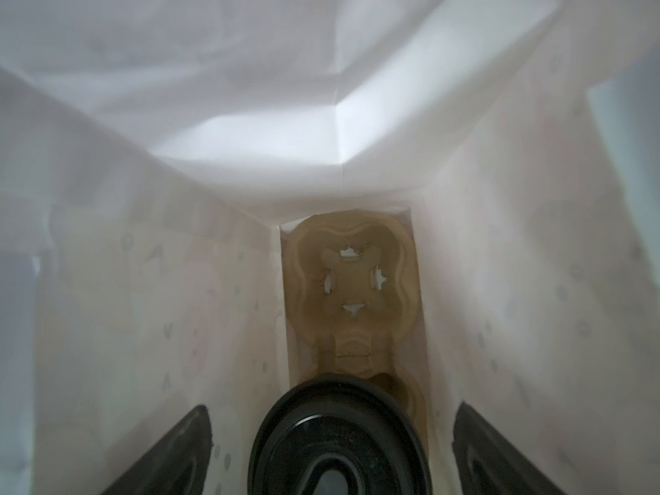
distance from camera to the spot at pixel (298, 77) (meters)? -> It's 0.066 m away.
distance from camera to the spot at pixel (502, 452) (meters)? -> It's 0.066 m away.
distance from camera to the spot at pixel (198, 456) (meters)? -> It's 0.082 m away.
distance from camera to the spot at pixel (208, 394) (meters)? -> It's 0.110 m away.
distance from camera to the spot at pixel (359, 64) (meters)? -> It's 0.063 m away.
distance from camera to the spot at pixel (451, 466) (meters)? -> It's 0.139 m away.
